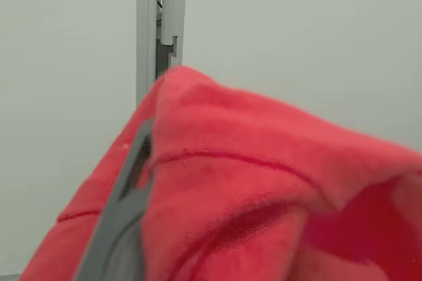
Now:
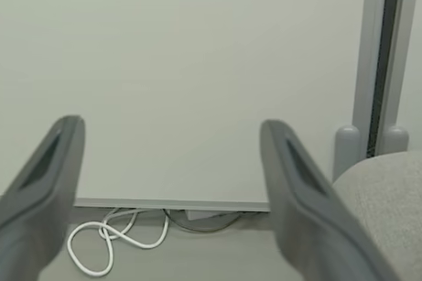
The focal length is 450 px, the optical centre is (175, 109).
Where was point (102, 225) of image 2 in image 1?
out of view
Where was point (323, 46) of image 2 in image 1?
[101, 107]
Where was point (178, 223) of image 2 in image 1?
out of view
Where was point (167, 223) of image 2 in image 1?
out of view
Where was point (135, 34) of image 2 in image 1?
out of view
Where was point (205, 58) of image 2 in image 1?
out of view
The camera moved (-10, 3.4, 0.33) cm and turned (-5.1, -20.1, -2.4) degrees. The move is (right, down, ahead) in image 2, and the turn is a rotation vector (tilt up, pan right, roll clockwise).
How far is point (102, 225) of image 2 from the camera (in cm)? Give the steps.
Same point in image 1: out of view, so can't triangulate
Depth ≈ 93.0 cm
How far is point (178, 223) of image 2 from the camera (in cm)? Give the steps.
Same point in image 1: out of view, so can't triangulate
Depth ≈ 94.0 cm
